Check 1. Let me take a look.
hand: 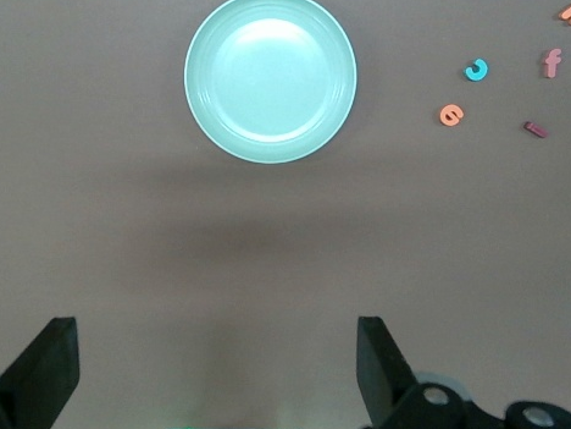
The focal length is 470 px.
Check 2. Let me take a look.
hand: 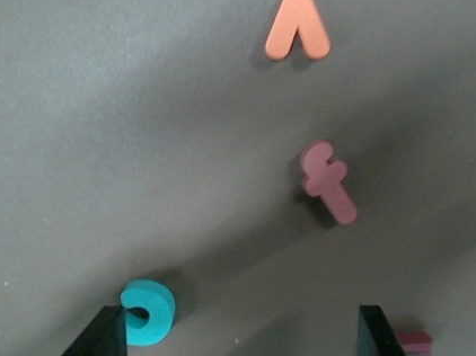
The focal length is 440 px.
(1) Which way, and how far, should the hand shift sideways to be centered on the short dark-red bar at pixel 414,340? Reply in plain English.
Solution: Measured sideways from the fingers, the position of the short dark-red bar at pixel 414,340 is 71 millimeters to the right.
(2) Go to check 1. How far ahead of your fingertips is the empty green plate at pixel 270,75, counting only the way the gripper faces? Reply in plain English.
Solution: The approach-axis offset between the TCP and the empty green plate at pixel 270,75 is 408 millimeters.
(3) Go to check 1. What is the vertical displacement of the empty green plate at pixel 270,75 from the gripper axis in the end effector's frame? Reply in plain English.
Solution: Measured in the wrist cam image, the empty green plate at pixel 270,75's vertical distance from the end effector's aim line is 113 millimeters up.
